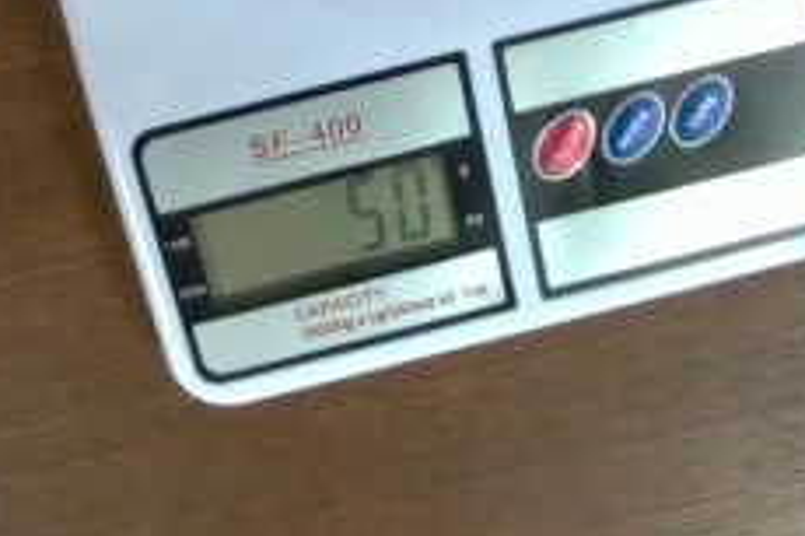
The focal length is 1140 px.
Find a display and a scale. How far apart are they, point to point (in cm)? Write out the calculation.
Display: at (358, 222), depth ~ 23.1 cm
Scale: at (474, 92), depth ~ 22.6 cm
Difference in the image plane ~ 3.4 cm
Depth difference = 23.1 - 22.6 = 0.5 cm
Distance = sqrt(difference in the image plane**2 + depth difference**2) = sqrt(3.4**2 + 0.5**2) = 3.4 cm
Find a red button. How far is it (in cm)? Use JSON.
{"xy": [568, 134], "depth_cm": 23.0}
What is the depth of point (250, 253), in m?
0.231
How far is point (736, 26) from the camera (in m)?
0.227
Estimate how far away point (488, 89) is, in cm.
22.6
